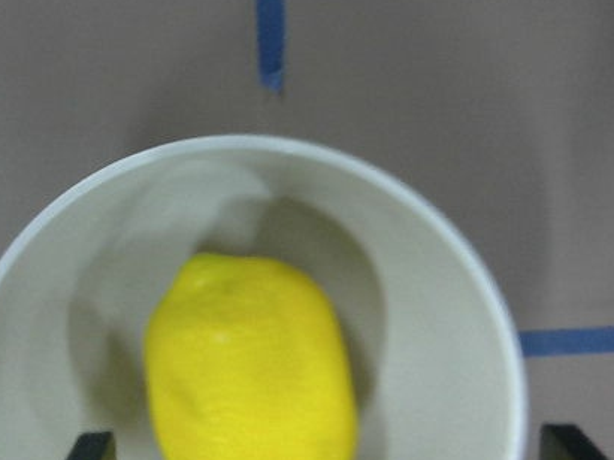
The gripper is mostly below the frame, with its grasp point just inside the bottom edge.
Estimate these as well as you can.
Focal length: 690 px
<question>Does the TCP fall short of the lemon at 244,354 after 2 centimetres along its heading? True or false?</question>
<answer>True</answer>
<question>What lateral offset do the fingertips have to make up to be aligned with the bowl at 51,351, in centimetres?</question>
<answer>8.3 left</answer>
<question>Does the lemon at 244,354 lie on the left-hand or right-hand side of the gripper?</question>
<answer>left</answer>
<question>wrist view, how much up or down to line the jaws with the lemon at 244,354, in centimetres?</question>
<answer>0.9 up</answer>
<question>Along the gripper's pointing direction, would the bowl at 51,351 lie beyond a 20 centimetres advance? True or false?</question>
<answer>False</answer>
